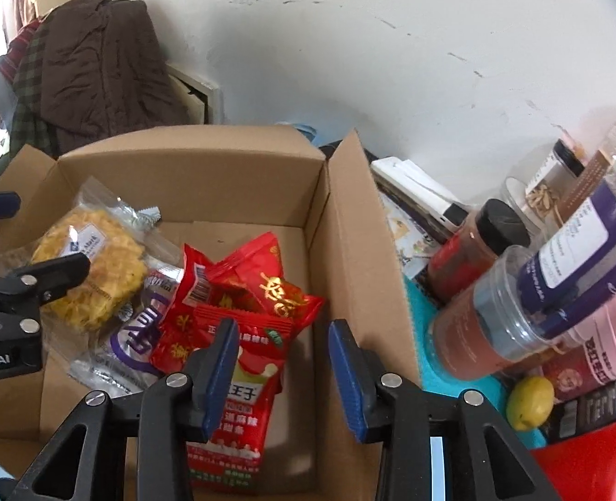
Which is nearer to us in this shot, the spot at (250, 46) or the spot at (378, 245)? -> the spot at (378, 245)
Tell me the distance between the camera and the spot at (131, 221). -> 18 centimeters
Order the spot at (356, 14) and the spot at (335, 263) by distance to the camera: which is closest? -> the spot at (335, 263)
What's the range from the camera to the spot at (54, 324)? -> 12 centimeters
